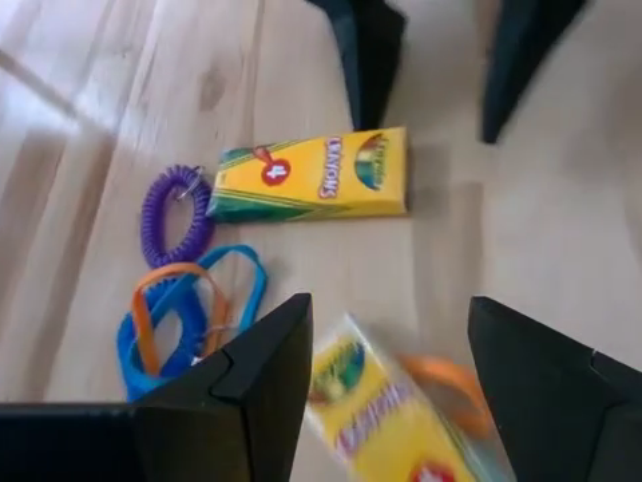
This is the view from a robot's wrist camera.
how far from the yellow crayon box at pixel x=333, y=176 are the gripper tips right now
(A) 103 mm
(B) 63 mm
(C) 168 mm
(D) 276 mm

A

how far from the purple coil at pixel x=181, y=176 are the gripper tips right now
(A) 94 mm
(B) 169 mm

B

